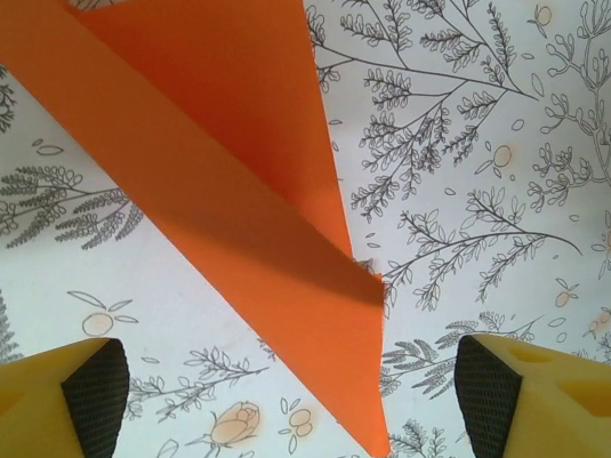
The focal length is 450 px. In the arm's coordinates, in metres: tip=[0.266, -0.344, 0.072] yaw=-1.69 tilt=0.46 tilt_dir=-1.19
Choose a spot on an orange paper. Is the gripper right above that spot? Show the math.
Orange paper: pixel (185, 86)
Going straight down, the gripper lands at: (220, 262)
Gap right in the image ≈ -0.009 m
Gap up in the image ≈ 0.055 m
Image right, in the arm's axes = (cos(yaw), sin(yaw)) = (cos(-1.69), sin(-1.69)) = (-0.119, -0.993)
Image up, in the arm's axes = (-sin(yaw), cos(yaw)) = (0.993, -0.119)
Move = gap right × image right + gap up × image up = -0.009 × (-0.119, -0.993) + 0.055 × (0.993, -0.119) = (0.056, 0.002) m
Target = tip + move = (0.266, -0.344) + (0.056, 0.002) = (0.322, -0.342) m
Distance to move = √(0.056² + 0.002²) = 0.056 m
Lined up (within 0.02 m)? 0.056 ≥ 0.02, so no
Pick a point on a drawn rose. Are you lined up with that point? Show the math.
Drawn rose: pixel (236, 425)
Going straight down, the gripper lands at: (220, 262)
Gap right in the image ≈ 0.003 m
Gap up in the image ≈ -0.065 m
Image right, in the arm's axes = (cos(yaw), sin(yaw)) = (cos(-1.69), sin(-1.69)) = (-0.119, -0.993)
Image up, in the arm's axes = (-sin(yaw), cos(yaw)) = (0.993, -0.119)
Move = gap right × image right + gap up × image up = 0.003 × (-0.119, -0.993) + (-0.065) × (0.993, -0.119) = (-0.065, 0.005) m
Target = tip + move = (0.266, -0.344) + (-0.065, 0.005) = (0.201, -0.339) m
Distance to move = √((-0.065)² + 0.005²) = 0.065 m
Lined up (within 0.02 m)? 0.065 ≥ 0.02, so no
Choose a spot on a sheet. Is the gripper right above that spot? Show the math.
Sheet: pixel (477, 43)
Going straight down, the gripper lands at: (220, 262)
Gap right in the image ≈ 0.099 m
Gap up in the image ≈ 0.068 m
Image right, in the arm's axes = (cos(yaw), sin(yaw)) = (cos(-1.69), sin(-1.69)) = (-0.119, -0.993)
Image up, in the arm's axes = (-sin(yaw), cos(yaw)) = (0.993, -0.119)
Move = gap right × image right + gap up × image up = 0.099 × (-0.119, -0.993) + 0.068 × (0.993, -0.119) = (0.056, -0.106) m
Target = tip + move = (0.266, -0.344) + (0.056, -0.106) = (0.322, -0.450) m
Distance to move = √(0.056² + (-0.106)²) = 0.120 m
Lined up (within 0.02 m)? 0.120 ≥ 0.02, so no
